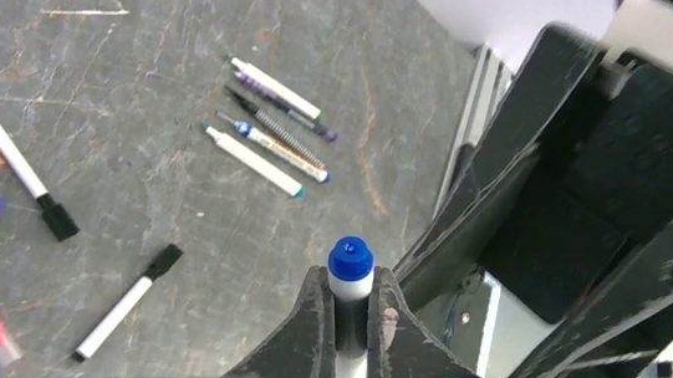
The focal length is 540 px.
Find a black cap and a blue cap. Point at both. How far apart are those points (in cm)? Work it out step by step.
Black cap: at (60, 224), depth ≈ 36.8 cm
Blue cap: at (350, 262), depth ≈ 11.9 cm
Difference across the image ≈ 20.4 cm
Depth difference = 36.8 − 11.9 = 24.9 cm
Total distance = √(difference across the image² + depth difference²) = √(20.4² + 24.9²) = 32.2 cm
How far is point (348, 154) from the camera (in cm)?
57.4
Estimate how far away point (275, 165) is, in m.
0.507
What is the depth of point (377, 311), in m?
0.106
